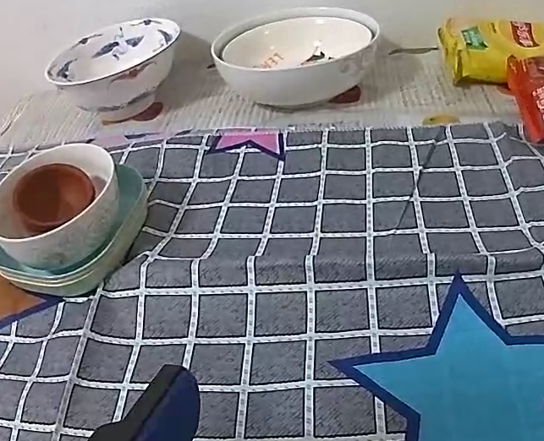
Q: What's the depth to pixel 528,169?
Options: 0.89 m | 0.43 m | 0.20 m
A: 0.43 m
Q: What's the depth of pixel 221,50 in this frame?
Options: 0.60 m | 0.24 m | 0.15 m | 0.38 m
A: 0.60 m
Q: What's the range from the camera to pixel 188,289?
Options: 0.38 m | 0.58 m
A: 0.38 m
Q: how far is pixel 168,198 from pixel 528,169 in real life
Options: 3.49 m | 1.60 m | 0.73 m | 0.33 m
A: 0.33 m
